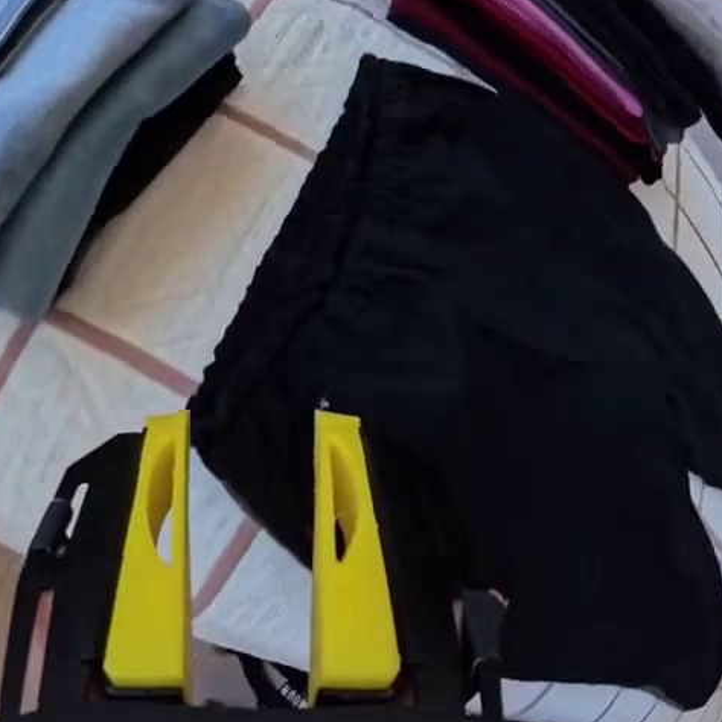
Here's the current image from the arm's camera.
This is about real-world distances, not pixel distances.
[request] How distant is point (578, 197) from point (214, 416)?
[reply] 36.1 centimetres
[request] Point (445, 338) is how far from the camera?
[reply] 26.8 centimetres
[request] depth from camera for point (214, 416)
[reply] 21.1 centimetres
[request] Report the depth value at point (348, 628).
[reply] 6.4 centimetres
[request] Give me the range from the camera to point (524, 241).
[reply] 31.7 centimetres
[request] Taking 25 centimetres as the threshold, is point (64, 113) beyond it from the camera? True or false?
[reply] False
